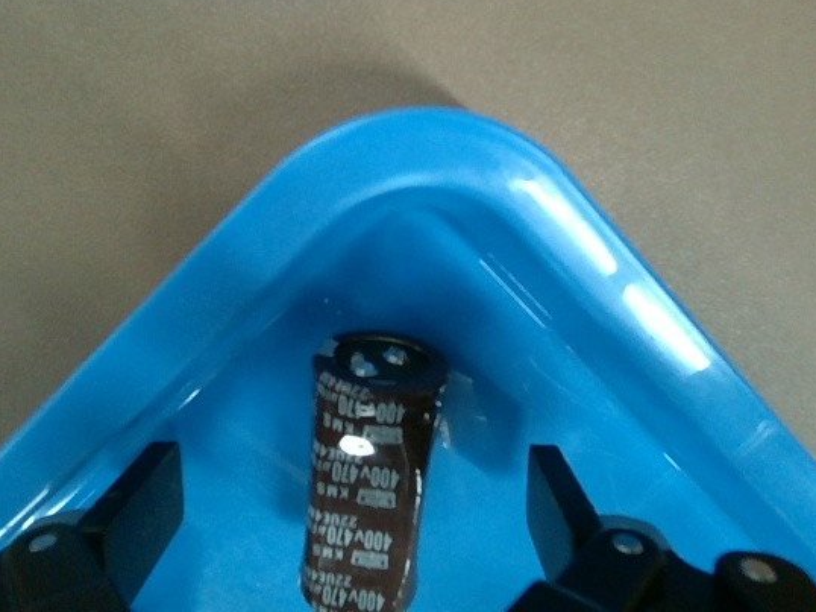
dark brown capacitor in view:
YES
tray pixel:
(507,170)
